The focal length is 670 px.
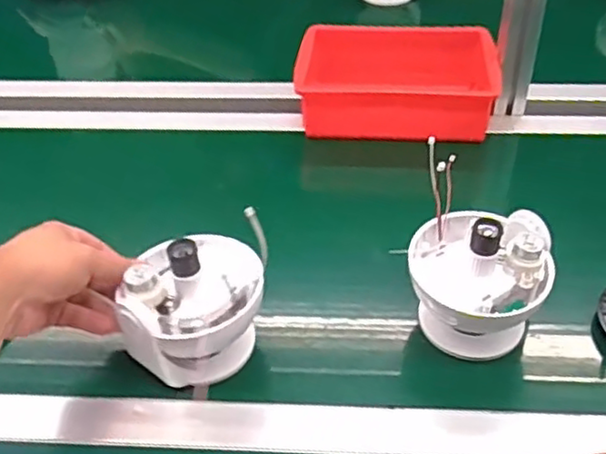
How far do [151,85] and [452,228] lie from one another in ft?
1.966

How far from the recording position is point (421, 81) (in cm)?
89.2

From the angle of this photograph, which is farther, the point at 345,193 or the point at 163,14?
the point at 163,14

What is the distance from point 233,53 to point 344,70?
0.409 metres

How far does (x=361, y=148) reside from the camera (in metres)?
0.822

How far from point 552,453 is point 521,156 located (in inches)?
17.49

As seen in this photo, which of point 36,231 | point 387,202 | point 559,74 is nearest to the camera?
point 36,231

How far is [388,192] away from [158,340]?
40.3cm

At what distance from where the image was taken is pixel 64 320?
0.539m

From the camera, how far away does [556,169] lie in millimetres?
856

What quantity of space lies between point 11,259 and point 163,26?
85.4cm

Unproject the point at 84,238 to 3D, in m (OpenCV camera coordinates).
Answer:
(-0.178, 0.009, 0.551)

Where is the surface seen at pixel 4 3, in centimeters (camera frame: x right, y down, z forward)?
(-53.9, -40.6, 122.7)

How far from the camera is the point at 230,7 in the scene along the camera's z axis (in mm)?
1212

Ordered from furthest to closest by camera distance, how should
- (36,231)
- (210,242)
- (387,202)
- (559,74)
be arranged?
(559,74)
(387,202)
(210,242)
(36,231)

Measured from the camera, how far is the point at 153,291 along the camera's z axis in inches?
20.70

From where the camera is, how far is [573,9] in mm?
1134

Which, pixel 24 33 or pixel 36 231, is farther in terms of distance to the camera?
pixel 24 33

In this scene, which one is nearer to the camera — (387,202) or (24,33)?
(387,202)

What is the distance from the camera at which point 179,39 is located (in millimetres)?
1238

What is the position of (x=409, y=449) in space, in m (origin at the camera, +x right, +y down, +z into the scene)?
(0.083, 0.174, 0.516)

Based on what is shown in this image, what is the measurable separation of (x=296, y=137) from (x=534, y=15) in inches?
12.29

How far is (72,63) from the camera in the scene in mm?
1253
